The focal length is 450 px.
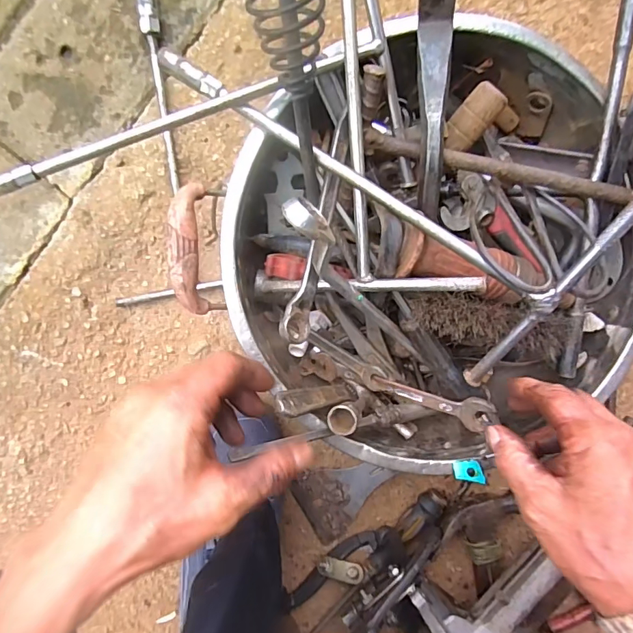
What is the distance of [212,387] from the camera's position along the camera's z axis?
0.248m

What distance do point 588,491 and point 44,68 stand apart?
0.571 meters

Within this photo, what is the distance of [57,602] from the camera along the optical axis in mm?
200

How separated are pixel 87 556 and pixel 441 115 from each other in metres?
0.311

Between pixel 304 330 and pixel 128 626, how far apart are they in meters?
0.422

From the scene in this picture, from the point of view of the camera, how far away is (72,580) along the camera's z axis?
0.203 meters

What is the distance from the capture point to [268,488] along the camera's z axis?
0.245 meters

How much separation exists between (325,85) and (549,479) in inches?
11.06

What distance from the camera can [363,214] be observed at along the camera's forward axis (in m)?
0.302

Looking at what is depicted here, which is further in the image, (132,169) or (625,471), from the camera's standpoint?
(132,169)

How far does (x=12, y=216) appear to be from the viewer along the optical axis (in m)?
0.454

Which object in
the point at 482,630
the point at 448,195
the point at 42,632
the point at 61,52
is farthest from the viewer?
the point at 61,52

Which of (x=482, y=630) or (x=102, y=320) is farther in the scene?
(x=102, y=320)

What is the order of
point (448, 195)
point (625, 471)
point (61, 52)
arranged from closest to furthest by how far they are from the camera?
point (625, 471), point (448, 195), point (61, 52)

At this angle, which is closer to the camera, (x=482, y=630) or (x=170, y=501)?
(x=170, y=501)

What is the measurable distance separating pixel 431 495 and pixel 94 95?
0.524m

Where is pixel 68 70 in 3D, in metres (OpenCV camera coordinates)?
(-0.245, -0.243, 0.447)

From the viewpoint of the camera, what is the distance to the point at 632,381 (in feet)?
1.541

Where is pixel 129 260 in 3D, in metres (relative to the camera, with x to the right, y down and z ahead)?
(-0.190, -0.057, 0.459)

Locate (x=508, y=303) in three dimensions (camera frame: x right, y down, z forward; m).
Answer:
(0.135, -0.009, 0.317)

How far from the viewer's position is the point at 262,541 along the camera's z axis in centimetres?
32.3

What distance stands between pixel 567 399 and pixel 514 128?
24.0 centimetres

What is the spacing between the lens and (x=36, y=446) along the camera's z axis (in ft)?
1.551
